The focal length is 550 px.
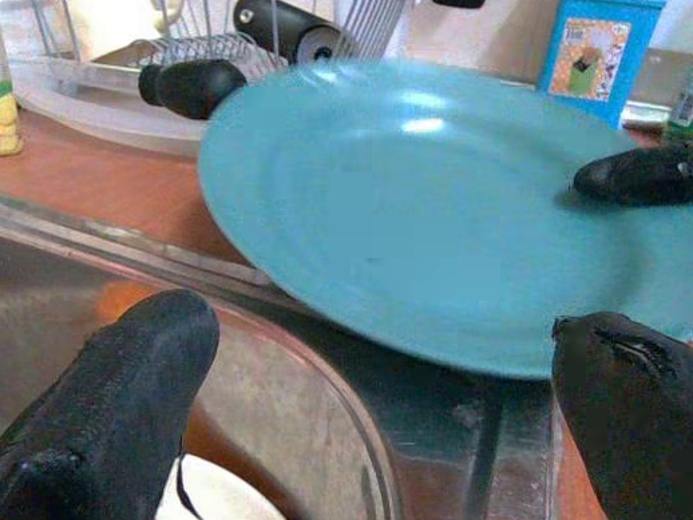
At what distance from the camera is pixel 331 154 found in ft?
0.91

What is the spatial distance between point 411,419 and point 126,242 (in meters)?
0.17

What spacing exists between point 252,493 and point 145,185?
0.650ft

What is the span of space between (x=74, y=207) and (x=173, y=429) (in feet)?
0.85

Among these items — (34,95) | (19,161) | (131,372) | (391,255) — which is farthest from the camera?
(34,95)

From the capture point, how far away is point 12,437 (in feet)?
0.20

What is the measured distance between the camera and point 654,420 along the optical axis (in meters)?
0.07

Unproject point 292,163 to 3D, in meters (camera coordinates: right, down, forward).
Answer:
(-0.026, -0.046, 0.262)

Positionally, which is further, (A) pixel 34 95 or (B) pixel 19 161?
(A) pixel 34 95

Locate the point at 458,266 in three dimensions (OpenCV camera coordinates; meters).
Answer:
(0.047, 0.003, 0.232)

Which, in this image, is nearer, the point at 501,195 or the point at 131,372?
the point at 131,372

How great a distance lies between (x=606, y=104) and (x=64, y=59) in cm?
54.1

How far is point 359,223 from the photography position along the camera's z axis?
0.801 feet

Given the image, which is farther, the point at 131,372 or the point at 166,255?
the point at 166,255

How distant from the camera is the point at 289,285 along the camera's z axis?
0.19 metres

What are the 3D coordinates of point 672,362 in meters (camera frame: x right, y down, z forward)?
(0.046, 0.015, 0.076)

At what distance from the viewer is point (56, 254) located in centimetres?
25.1

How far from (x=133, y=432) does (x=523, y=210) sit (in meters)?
0.24

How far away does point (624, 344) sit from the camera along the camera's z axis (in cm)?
8.3

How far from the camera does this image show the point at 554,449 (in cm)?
17.4

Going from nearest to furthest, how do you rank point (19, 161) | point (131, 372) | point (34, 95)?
point (131, 372)
point (19, 161)
point (34, 95)

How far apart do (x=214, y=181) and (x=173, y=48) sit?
0.32 m

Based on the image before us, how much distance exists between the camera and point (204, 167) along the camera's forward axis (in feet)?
0.74
